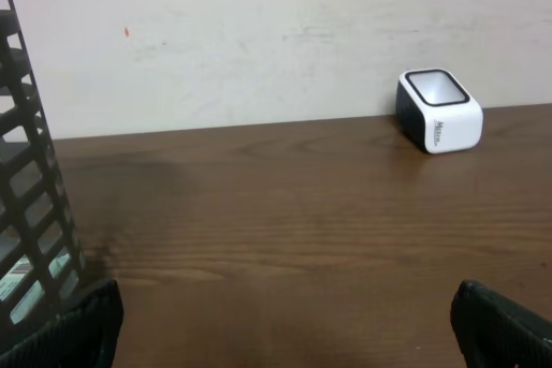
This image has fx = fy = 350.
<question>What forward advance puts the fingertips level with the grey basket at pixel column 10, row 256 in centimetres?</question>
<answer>8.4 cm</answer>
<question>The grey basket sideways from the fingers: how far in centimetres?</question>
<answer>15.4 cm to the left</answer>
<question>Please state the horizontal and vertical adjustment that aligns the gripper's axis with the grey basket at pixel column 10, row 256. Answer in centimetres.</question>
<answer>15.4 cm to the left, 5.5 cm down</answer>
